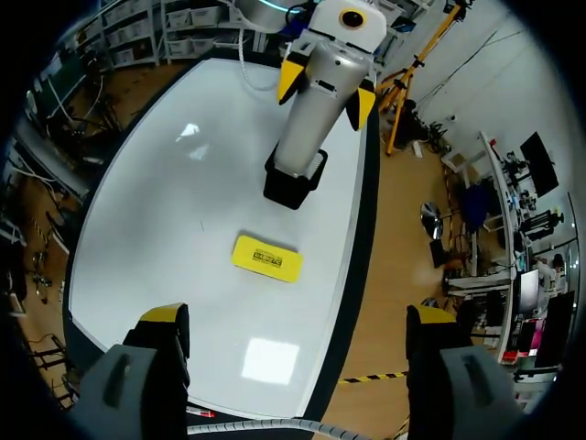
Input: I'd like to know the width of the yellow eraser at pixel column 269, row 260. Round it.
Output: It measures about 0.05 m.
